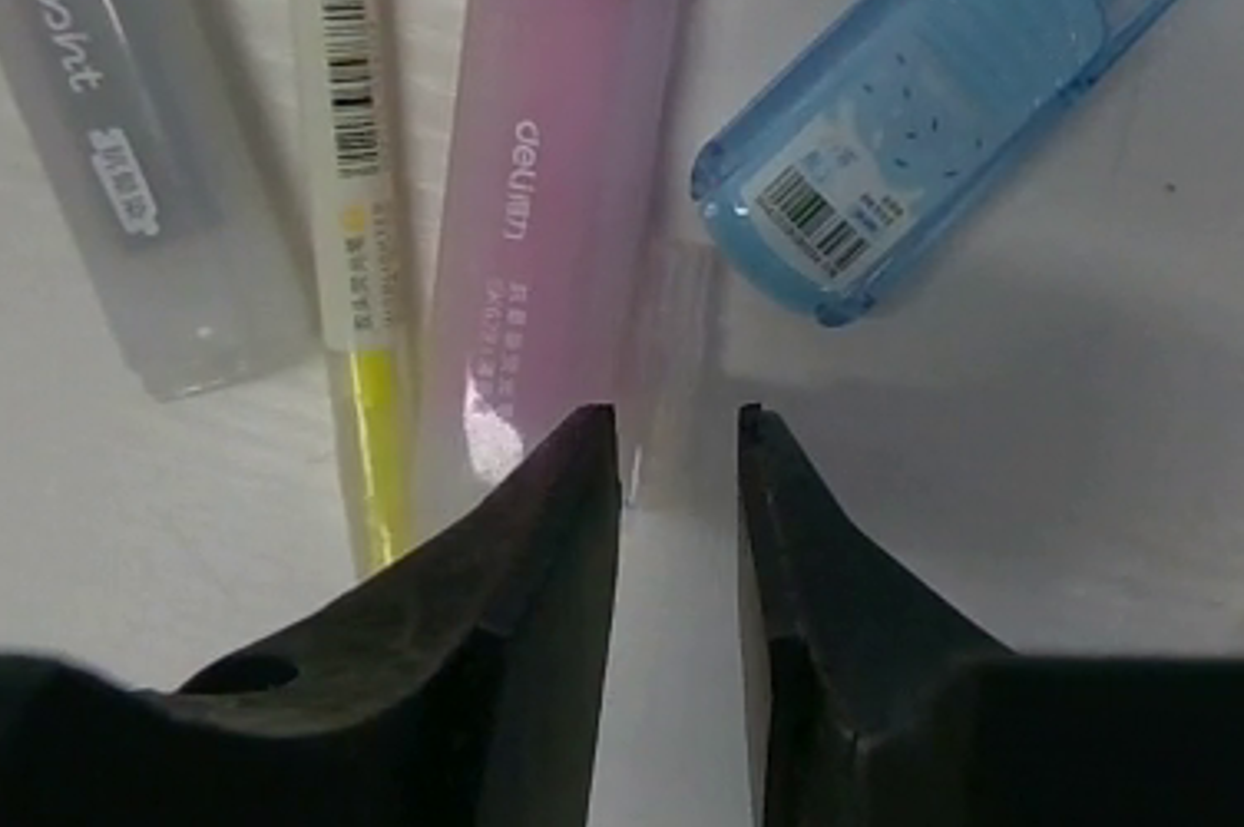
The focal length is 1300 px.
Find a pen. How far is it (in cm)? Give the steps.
Location: (345, 127)
Edges: (294, 43), (383, 35)
Apparent span = √((383 − 294)² + (43 − 35)²) = 89 px
Real span ≈ 1.0 cm
Depth = focal length × real span / apparent span = 1300 × 1.0 / 89 = 14.6 cm
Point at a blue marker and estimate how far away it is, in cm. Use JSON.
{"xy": [868, 150], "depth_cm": 14.3}
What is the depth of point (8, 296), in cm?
16.6
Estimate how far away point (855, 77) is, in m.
0.142
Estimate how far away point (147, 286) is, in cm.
16.1
